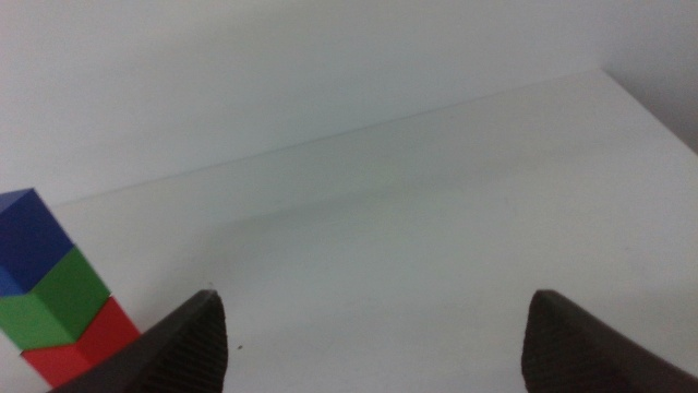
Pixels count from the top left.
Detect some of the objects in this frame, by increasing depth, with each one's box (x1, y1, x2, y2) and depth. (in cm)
blue cube: [0, 189, 73, 296], 32.6 cm
green cube: [0, 247, 110, 350], 33.9 cm
red cube: [22, 297, 140, 388], 37.6 cm

